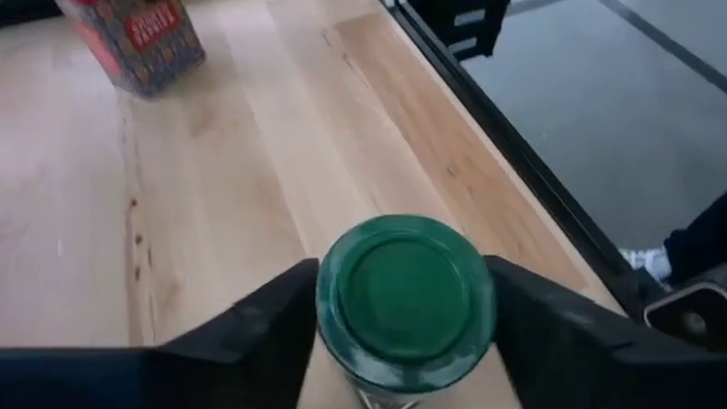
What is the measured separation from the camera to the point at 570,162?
3.783ft

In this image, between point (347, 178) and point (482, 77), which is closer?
point (347, 178)

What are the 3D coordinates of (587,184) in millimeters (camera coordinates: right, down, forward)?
(654, -57, 1110)

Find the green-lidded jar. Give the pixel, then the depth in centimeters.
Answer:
(406,299), 8.8 centimeters

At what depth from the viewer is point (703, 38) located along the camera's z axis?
4.689ft

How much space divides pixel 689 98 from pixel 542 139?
572 mm

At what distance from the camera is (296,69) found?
29.9 cm

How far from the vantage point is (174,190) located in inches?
9.43

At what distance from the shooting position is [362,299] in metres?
0.088

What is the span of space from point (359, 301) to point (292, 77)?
244mm

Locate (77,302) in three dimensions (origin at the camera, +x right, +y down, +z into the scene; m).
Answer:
(-0.151, 0.052, 0.202)

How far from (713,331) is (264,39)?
13.32 inches

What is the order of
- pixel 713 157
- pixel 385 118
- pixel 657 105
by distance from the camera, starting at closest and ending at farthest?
pixel 385 118 → pixel 713 157 → pixel 657 105

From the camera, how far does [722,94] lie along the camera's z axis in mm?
1287

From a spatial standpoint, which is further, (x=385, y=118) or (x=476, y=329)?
(x=385, y=118)

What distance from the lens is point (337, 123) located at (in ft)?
0.878

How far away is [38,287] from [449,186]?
0.238m

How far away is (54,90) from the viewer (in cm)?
29.1
